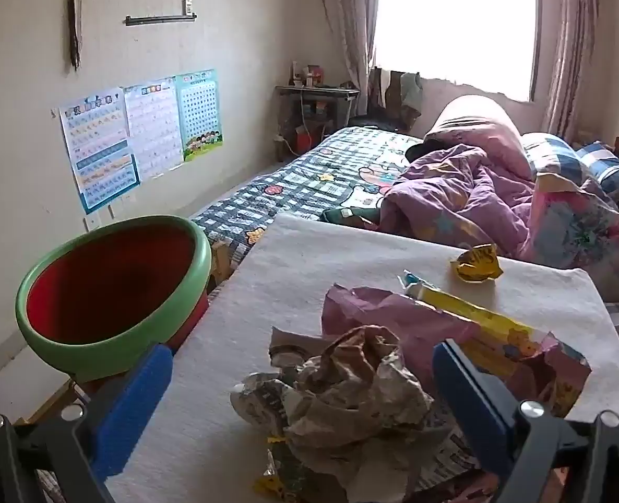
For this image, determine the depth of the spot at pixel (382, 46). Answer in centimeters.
approximately 237.8 cm
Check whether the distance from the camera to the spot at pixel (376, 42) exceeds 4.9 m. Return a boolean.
false
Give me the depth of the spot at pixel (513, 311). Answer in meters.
approximately 0.330 m
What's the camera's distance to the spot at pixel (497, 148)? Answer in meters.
approximately 1.321 m
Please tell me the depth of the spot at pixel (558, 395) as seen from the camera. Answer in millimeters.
approximately 125 mm
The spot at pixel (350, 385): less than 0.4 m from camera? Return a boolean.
true
